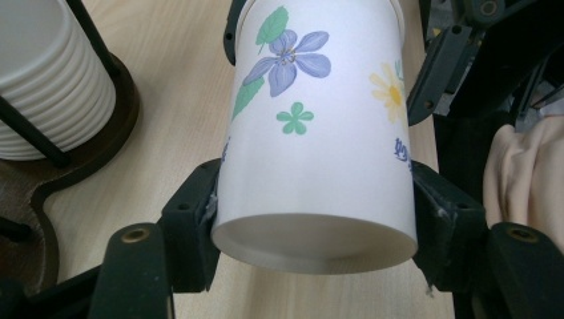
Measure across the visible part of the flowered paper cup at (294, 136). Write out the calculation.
Real size ≈ 4.6 cm
Endpoints: (228, 136), (407, 136)
Size in the image = 407 - 228 = 179 px
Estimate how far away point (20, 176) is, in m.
0.14
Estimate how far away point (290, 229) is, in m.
0.07
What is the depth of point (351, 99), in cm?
6.6
